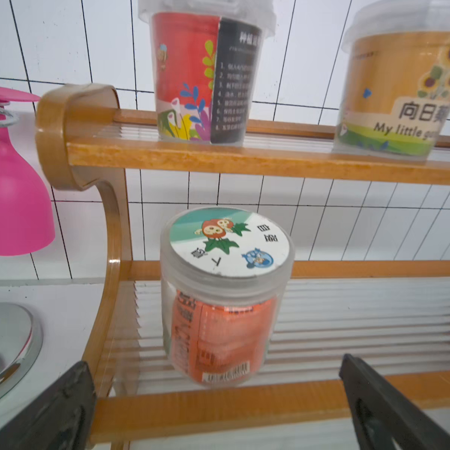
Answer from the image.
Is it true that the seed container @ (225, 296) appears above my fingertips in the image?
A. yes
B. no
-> A.
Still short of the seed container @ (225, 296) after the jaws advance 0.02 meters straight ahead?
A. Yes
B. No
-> A.
